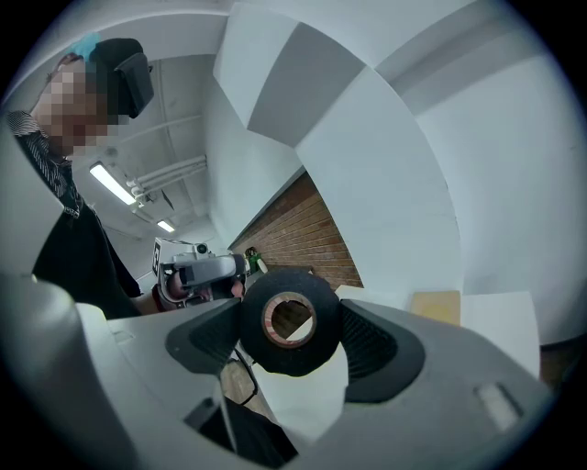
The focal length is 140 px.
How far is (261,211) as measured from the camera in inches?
45.52

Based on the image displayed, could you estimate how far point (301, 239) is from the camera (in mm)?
1093

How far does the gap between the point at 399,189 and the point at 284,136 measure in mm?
422

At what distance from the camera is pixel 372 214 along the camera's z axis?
413 millimetres

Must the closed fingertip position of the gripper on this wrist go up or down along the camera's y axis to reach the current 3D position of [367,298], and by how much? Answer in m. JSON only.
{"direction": "down", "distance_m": 0.233}

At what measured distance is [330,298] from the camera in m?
0.087

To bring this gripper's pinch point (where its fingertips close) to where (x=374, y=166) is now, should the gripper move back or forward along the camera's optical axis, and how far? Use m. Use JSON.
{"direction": "forward", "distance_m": 0.230}

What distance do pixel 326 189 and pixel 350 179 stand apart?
114 millimetres

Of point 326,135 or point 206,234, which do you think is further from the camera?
point 206,234

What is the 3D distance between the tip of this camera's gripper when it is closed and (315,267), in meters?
1.089

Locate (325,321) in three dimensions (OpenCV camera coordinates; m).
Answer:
(0.020, 0.058, 0.081)

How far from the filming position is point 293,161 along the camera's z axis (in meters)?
0.591

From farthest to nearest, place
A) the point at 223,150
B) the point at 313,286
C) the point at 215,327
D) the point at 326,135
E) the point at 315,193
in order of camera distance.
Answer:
the point at 223,150 > the point at 315,193 > the point at 326,135 > the point at 313,286 > the point at 215,327

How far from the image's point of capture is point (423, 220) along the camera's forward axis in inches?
11.75

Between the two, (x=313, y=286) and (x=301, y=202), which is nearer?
(x=313, y=286)

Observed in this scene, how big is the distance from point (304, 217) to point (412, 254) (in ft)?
2.239

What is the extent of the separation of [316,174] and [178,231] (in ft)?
15.397

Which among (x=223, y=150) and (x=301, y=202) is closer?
(x=301, y=202)

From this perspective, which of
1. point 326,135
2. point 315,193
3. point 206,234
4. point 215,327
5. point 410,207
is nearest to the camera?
point 215,327

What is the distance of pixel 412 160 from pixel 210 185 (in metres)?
2.483

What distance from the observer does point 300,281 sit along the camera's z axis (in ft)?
0.299

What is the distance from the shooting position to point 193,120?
1180 millimetres

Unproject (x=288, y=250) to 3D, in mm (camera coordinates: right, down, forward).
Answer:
(-58, 163, 1336)

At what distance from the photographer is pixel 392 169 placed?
0.306m

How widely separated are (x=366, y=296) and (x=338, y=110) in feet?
2.313

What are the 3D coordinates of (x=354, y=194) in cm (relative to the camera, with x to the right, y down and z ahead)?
(19.9, -13.0, 43.0)

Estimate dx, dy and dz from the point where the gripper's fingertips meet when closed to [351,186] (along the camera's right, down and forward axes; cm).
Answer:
(19.5, -20.6, 31.7)
